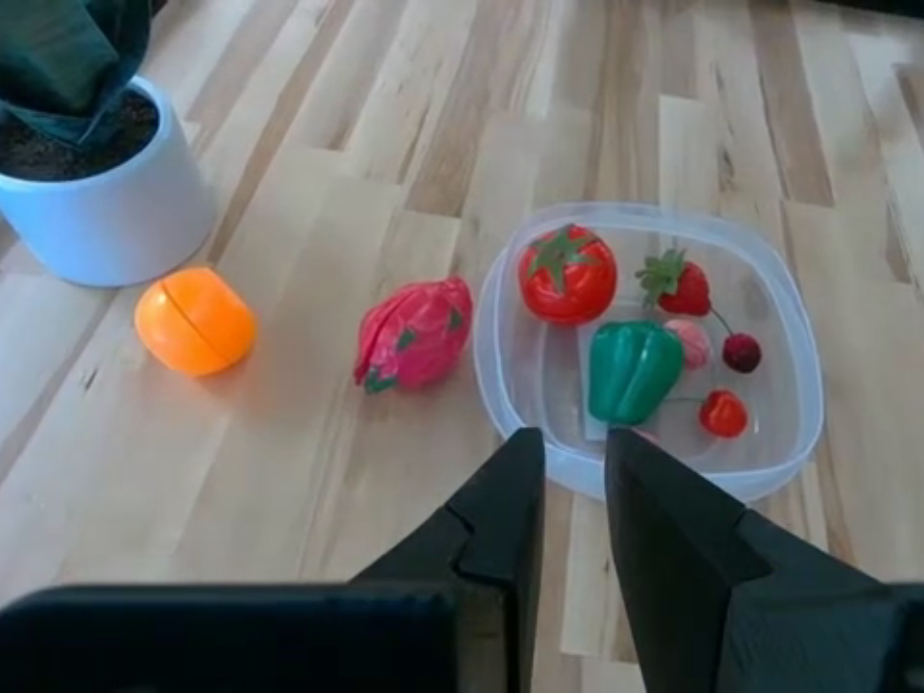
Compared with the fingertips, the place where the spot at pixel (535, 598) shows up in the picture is lower.
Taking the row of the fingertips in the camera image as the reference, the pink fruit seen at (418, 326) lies above it.
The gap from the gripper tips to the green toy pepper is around 8.1 inches.
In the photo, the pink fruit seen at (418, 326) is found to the left of the gripper.
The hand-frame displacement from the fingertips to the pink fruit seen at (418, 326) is 2.6 inches left, 1.5 inches down and 8.0 inches forward.
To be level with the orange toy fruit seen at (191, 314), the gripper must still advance 7.5 inches.
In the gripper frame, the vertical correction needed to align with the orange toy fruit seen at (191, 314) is 1.1 inches down.
